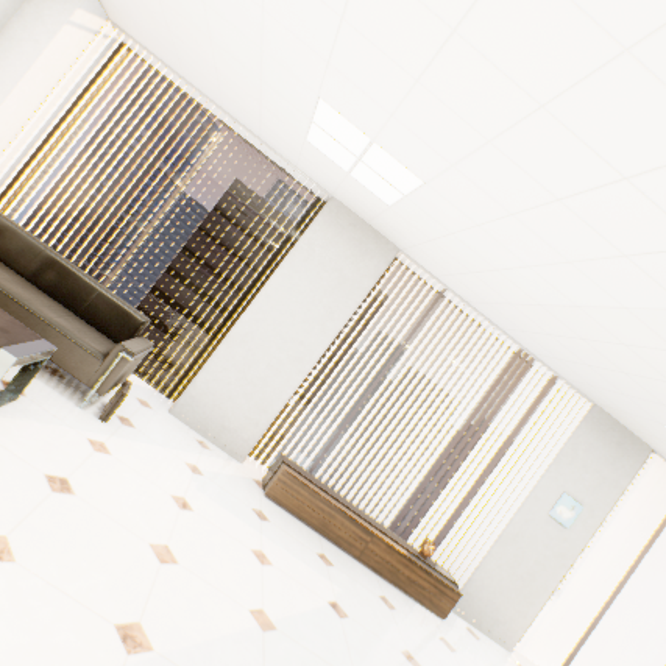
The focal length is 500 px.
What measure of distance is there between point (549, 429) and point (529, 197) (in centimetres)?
448

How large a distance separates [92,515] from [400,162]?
3.07 meters

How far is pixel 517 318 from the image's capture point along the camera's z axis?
5.20m

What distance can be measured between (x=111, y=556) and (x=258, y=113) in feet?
12.7

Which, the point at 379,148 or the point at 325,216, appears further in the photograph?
the point at 325,216

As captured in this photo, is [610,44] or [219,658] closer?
[610,44]

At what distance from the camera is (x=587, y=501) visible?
20.7 feet

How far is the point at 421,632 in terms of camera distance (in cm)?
487

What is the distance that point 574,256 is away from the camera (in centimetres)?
321

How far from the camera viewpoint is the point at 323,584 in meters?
4.29

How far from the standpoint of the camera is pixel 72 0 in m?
4.52

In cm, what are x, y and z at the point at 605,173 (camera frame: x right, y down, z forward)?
(125, -74, 231)

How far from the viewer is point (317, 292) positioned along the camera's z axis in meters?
5.60

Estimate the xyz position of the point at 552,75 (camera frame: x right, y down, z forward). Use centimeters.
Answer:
(87, -103, 198)

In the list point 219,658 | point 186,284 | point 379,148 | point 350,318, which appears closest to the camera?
point 219,658

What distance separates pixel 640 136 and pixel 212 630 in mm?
3129

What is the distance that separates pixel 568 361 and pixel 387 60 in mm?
3916

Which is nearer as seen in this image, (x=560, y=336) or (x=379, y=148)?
(x=379, y=148)

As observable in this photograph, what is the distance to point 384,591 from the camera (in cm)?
513

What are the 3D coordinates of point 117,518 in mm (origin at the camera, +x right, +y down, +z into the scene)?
(-1322, 1125, 3053)

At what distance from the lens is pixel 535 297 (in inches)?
169

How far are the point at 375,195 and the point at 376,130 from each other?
1.24m

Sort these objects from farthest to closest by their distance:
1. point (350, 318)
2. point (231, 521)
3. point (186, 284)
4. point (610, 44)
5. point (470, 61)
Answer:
point (186, 284), point (350, 318), point (231, 521), point (470, 61), point (610, 44)
